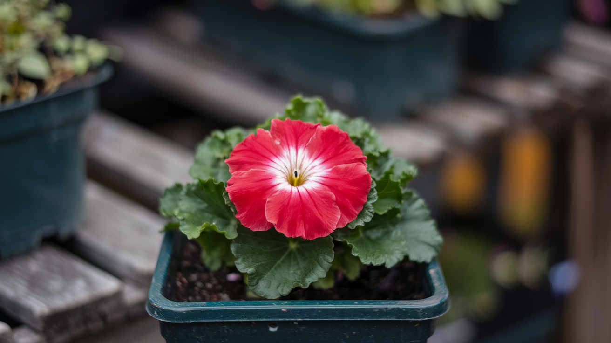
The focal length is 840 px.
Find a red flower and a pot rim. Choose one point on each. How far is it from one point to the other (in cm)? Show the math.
Red flower: at (298, 180), depth ≈ 32.5 cm
Pot rim: at (291, 307), depth ≈ 31.6 cm
Offset in the image plane ≈ 4.8 cm
Depth offset = 32.5 − 31.6 = 0.9 cm
Total distance = √(offset in the image plane² + depth offset²) = √(4.8² + 0.9²) = 4.9 cm
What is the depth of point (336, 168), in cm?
32.1
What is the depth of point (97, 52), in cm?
41.7
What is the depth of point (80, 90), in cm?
39.8
